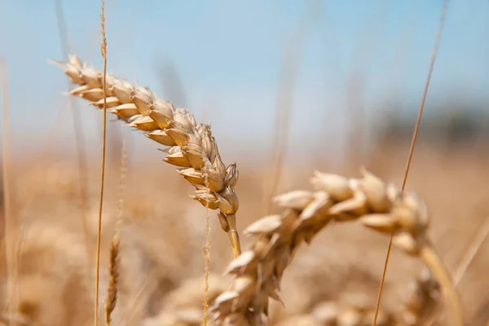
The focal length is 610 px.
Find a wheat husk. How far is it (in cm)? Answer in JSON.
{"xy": [166, 133], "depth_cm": 21.4}
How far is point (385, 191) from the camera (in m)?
0.169
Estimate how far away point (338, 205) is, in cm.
17.6
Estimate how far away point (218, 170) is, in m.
0.206
